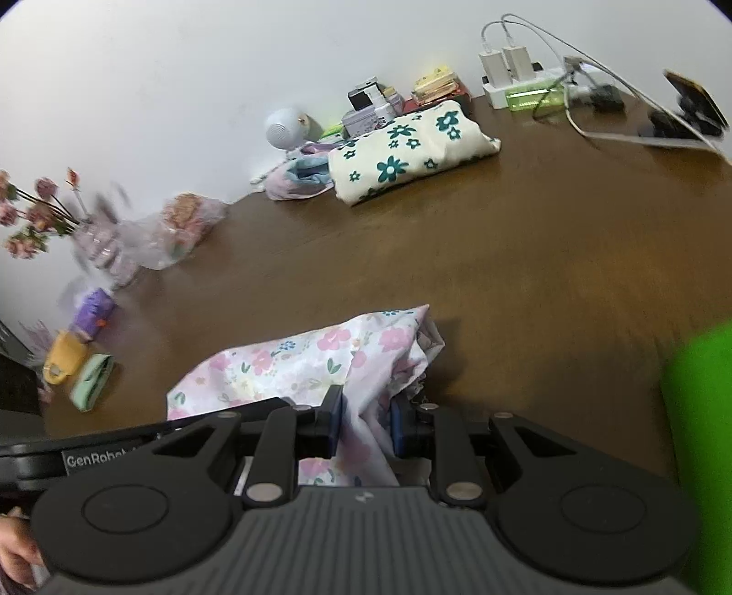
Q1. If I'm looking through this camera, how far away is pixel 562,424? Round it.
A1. 14 centimetres

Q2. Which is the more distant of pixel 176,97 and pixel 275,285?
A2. pixel 176,97

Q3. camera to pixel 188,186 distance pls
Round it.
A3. 71 centimetres

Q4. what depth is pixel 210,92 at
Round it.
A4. 54 centimetres

